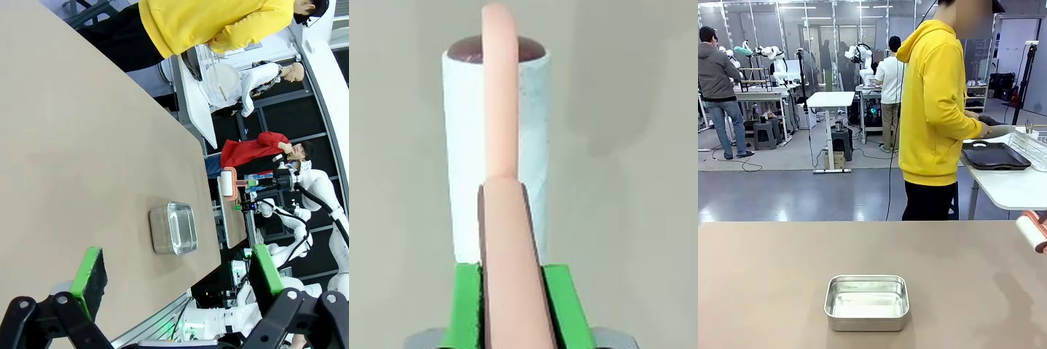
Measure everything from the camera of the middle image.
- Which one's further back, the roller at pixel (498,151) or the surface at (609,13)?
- The surface at (609,13)
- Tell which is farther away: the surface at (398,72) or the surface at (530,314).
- The surface at (398,72)
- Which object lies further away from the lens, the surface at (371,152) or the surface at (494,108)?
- The surface at (371,152)
